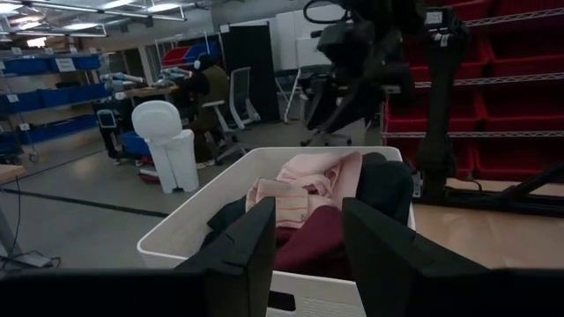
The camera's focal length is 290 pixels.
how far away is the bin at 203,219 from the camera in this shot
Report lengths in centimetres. 44.5 cm.
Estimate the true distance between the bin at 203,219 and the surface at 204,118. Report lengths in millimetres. 3029 mm.
